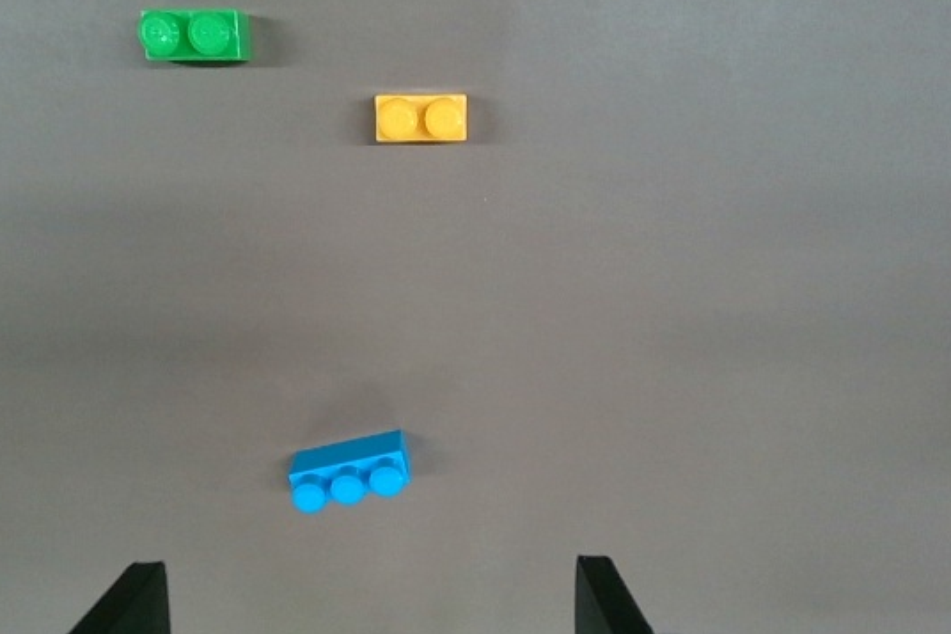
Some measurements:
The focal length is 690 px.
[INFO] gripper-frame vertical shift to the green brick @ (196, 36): up: 21.4 cm
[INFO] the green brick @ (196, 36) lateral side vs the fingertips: left
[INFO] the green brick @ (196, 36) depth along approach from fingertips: 29.6 cm
